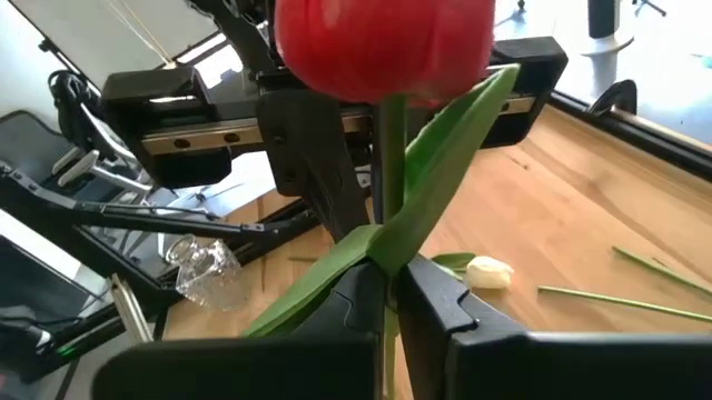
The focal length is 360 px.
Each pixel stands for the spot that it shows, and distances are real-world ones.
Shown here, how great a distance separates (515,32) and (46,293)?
3.710m

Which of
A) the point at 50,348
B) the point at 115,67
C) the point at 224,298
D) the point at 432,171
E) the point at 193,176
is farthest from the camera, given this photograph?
the point at 115,67

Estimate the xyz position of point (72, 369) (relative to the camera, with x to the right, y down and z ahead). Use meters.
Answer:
(-0.503, 0.292, 0.619)

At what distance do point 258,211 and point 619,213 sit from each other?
0.586 meters

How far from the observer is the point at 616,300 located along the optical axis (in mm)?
335

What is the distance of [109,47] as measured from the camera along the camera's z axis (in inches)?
98.65

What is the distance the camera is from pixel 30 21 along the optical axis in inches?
93.63

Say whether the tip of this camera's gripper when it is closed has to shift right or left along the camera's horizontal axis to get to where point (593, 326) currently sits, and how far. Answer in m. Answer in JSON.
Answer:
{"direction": "right", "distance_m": 0.201}

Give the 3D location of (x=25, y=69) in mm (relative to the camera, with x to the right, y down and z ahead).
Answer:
(-2450, -950, 2594)

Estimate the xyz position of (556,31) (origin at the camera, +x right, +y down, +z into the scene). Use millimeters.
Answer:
(1330, -1166, 2469)

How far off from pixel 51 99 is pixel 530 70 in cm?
362.3

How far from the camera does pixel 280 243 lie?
2.002 feet

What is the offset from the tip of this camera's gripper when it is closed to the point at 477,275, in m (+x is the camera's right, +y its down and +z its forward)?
(0.114, 0.062, 0.283)

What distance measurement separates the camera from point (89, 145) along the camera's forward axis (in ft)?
6.848

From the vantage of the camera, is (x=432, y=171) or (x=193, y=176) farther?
(x=193, y=176)

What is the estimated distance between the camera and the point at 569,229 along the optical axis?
0.410m

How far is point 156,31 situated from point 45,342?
8.455 ft

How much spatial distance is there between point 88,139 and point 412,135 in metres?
2.539

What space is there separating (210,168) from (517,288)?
0.339m

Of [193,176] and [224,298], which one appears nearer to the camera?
[193,176]

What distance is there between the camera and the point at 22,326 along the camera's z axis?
1.975ft

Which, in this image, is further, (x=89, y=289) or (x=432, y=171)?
(x=89, y=289)

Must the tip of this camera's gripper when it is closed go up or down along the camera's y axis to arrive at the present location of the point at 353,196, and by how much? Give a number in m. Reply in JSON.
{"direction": "up", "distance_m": 0.020}

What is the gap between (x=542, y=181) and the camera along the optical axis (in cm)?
47.5

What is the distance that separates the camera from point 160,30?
2552 mm

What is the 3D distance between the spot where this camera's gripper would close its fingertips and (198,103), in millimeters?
105

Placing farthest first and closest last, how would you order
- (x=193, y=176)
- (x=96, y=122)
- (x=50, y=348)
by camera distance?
(x=96, y=122)
(x=50, y=348)
(x=193, y=176)
